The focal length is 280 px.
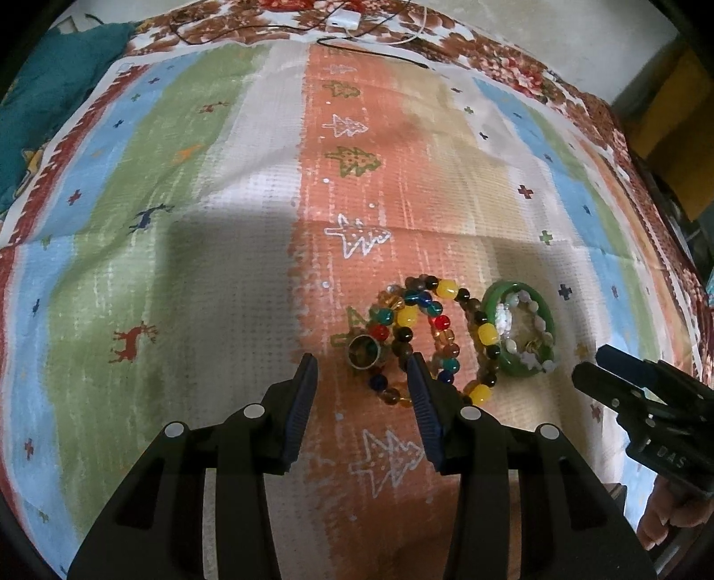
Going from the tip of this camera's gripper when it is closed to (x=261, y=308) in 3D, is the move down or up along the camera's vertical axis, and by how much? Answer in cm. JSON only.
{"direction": "up", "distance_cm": 2.8}

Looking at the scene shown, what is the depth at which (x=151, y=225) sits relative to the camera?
13.6 centimetres

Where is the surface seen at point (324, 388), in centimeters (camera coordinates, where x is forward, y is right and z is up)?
(13.6, -1.9, -4.9)

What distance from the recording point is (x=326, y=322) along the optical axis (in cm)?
15.0

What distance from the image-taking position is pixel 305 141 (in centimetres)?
20.2

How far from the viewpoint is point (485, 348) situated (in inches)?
6.39

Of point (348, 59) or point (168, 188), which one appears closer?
point (168, 188)

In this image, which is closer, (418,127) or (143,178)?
(143,178)

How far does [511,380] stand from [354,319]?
117 mm

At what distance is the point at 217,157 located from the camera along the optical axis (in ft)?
0.571

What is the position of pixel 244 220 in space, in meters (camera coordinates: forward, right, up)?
(0.159, -0.074, 0.047)

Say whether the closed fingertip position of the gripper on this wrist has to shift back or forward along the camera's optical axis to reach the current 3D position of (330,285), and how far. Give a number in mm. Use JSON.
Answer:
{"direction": "forward", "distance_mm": 28}

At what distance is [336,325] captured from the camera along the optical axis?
0.151m

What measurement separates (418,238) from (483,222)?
0.231ft

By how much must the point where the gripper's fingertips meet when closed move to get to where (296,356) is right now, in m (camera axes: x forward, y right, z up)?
(0.009, -0.034, 0.002)

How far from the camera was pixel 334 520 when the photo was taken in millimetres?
105

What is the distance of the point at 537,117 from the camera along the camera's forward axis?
1.323 feet

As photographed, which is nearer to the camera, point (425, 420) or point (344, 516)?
point (425, 420)

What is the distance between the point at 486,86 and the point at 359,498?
0.635 metres

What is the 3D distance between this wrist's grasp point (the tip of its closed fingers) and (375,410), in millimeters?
29

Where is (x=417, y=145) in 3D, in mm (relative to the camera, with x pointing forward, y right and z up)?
(230, 52, 142)

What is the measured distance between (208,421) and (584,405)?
0.274 metres

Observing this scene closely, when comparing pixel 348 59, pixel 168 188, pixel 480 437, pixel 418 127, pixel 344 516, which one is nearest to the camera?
pixel 480 437

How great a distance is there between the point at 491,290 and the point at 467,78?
18.44 inches

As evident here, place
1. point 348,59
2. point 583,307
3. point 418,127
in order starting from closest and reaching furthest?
point 583,307, point 418,127, point 348,59

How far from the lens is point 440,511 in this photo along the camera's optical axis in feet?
0.388

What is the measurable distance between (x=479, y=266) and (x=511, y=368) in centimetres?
7.9
